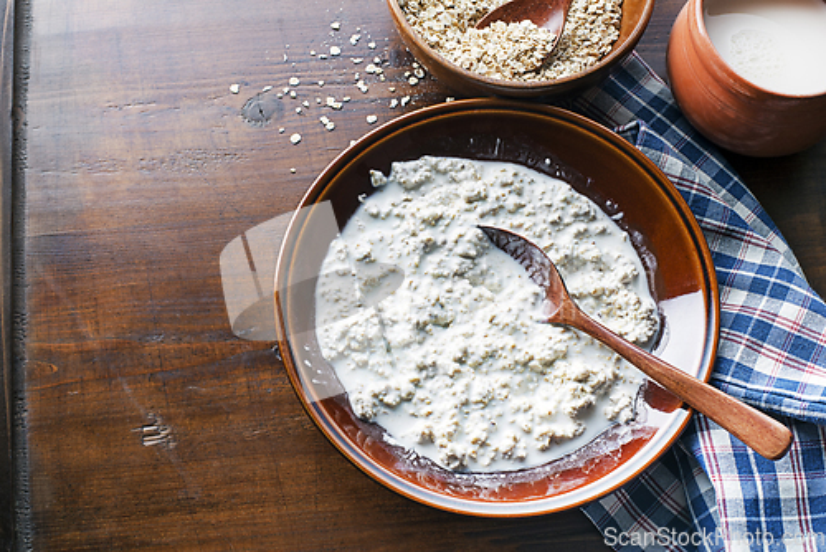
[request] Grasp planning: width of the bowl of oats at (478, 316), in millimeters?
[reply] 223 millimeters
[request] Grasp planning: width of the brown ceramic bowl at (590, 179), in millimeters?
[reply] 217 millimeters
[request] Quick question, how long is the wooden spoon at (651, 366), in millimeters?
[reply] 175 millimeters
